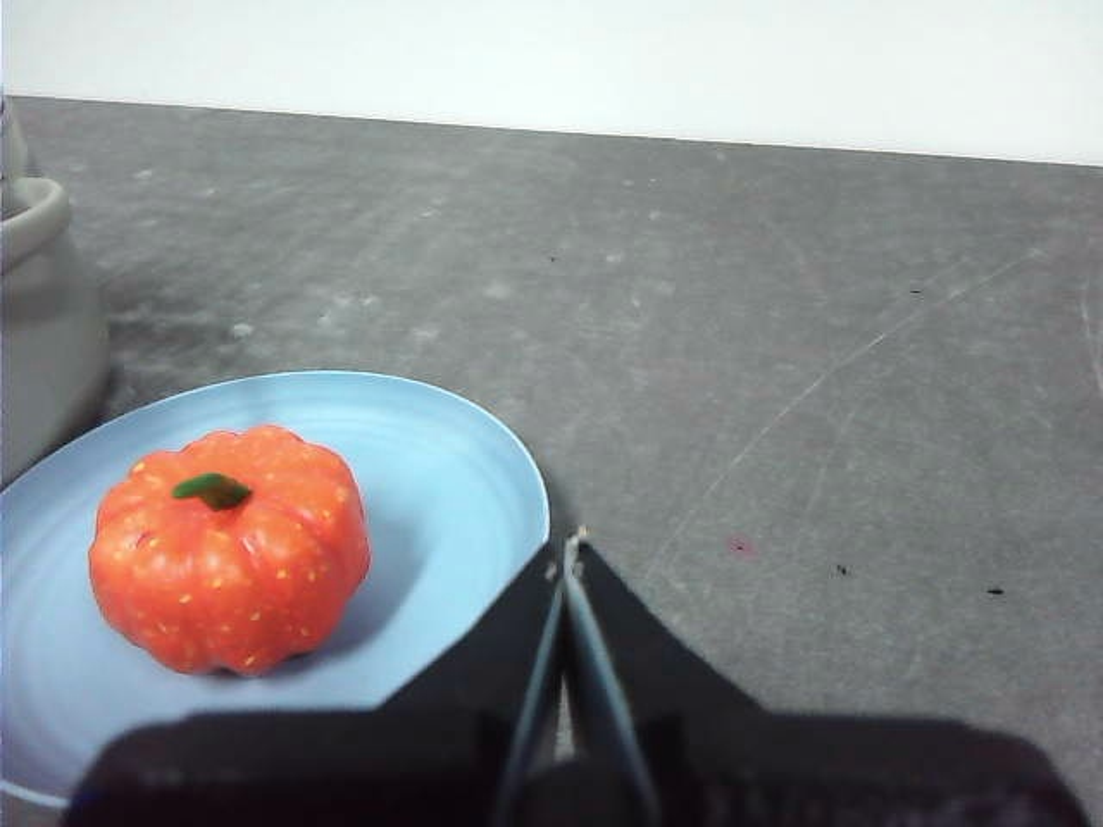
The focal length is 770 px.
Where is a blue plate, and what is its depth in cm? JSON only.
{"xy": [454, 491], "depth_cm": 31.3}
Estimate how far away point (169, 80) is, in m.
0.816
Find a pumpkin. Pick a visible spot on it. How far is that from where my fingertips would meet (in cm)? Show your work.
Where the fingertips would meet: at (564, 561), depth ≈ 13.4 cm
Pumpkin: at (231, 552), depth ≈ 21.9 cm
Ahead = object depth − fingertip depth = 21.9 − 13.4 = 8.5 cm
Right of the fingertips ≈ -9.3 cm
Down from the fingertips ≈ 1.4 cm
Distance = √(ahead² + right² + down²) = √(8.5² + (-9.3)² + 1.4²) = 12.7 cm
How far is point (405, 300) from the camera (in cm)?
46.0
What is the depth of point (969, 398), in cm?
37.4
